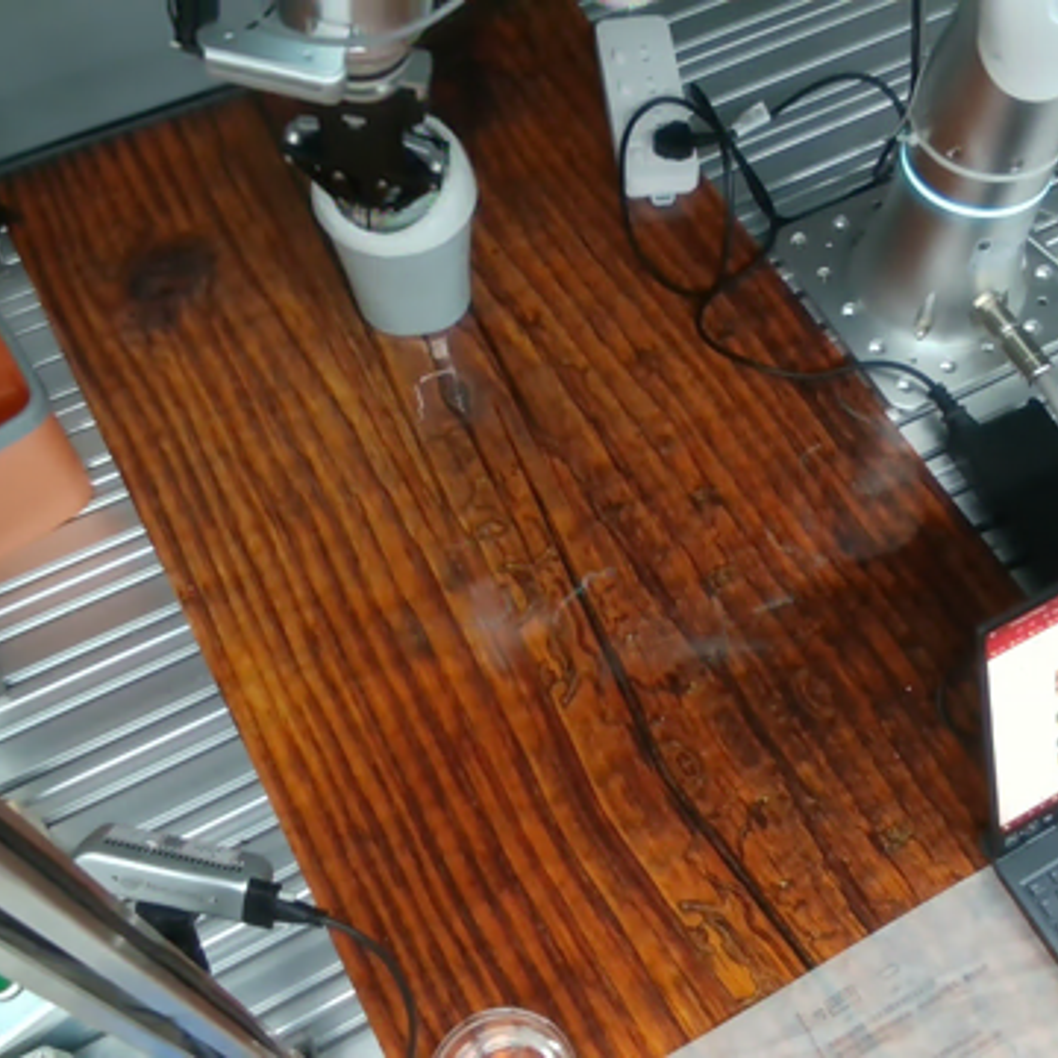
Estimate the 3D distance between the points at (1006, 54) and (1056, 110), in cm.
7.8
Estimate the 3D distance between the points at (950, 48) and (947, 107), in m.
0.044
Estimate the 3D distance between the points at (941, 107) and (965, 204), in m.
0.089
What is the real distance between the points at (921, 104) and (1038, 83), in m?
0.109
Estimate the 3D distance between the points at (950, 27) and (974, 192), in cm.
13.1
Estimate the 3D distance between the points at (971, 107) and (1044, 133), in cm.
6.2
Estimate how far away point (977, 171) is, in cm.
104.2
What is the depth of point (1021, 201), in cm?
108.0
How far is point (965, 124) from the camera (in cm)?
101.1
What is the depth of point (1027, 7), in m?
0.891
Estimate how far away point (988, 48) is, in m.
0.941
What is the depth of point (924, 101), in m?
1.040
